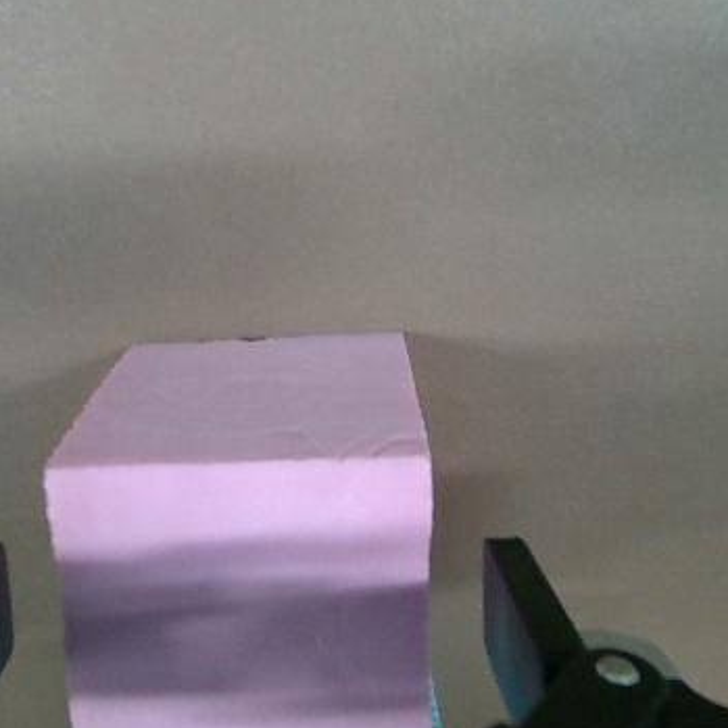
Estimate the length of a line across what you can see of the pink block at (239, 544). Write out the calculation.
Actual size: about 5.6 cm
Opposite edges: (55, 544), (428, 544)
Size in pixels = 428 - 55 = 373 px
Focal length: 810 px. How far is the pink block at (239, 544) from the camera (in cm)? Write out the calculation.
Depth = focal length * actual size / size in pixels = 810 * 5.6 / 373 = 12.2 cm
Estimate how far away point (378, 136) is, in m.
0.169
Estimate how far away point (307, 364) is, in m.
0.162
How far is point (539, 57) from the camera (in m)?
0.165
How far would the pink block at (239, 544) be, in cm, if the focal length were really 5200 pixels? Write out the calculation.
Depth = focal length * actual size / size in pixels = 5200 * 5.6 / 373 = 78.1 cm
